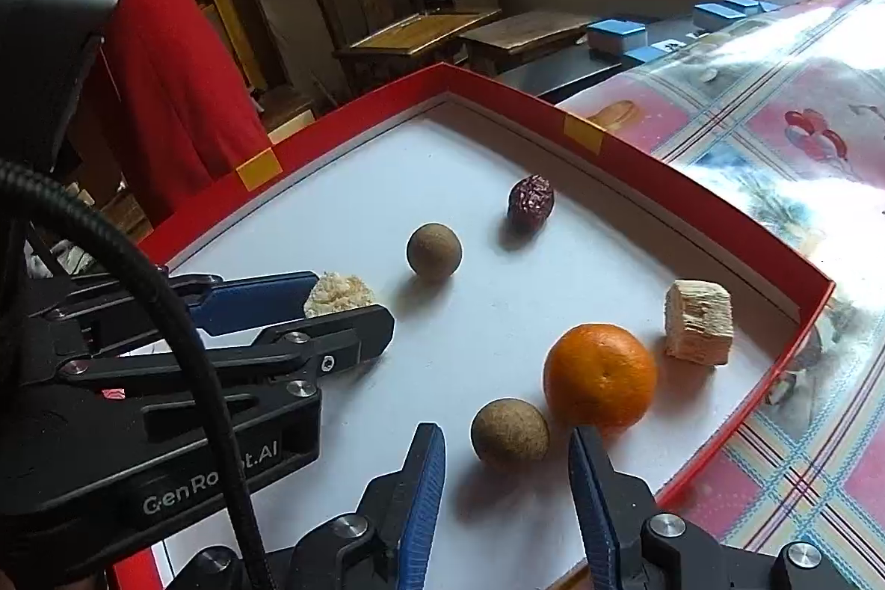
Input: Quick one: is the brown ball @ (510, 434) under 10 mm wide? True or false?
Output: False.
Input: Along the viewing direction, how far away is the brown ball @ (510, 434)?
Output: 0.124 m.
